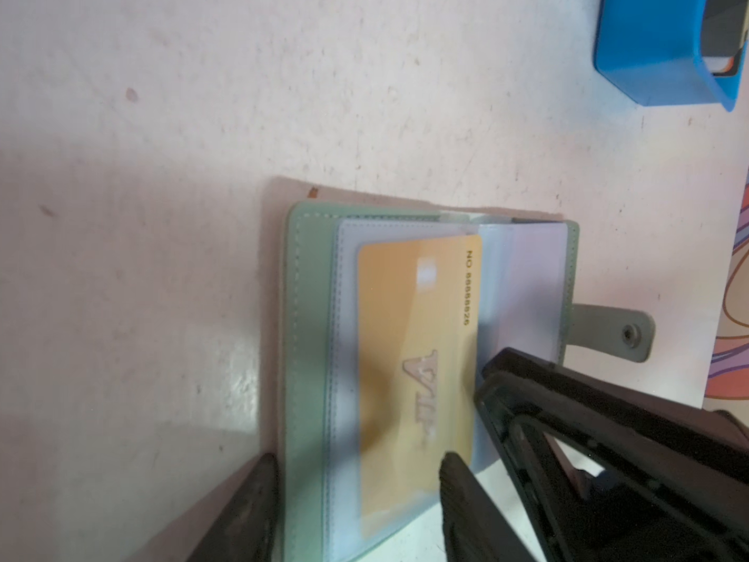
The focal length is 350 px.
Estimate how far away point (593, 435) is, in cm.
10.3
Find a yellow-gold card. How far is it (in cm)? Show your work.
Location: (417, 278)
Edge pixels: (419, 240), (422, 499)
Span in pixels = √((422 - 419)² + (499 - 240)²) = 259 px
Real span ≈ 8.5 cm
Depth = focal length × real span / span in pixels = 350 × 8.5 / 259 = 11.5 cm
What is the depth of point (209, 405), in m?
0.09
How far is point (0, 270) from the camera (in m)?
0.06
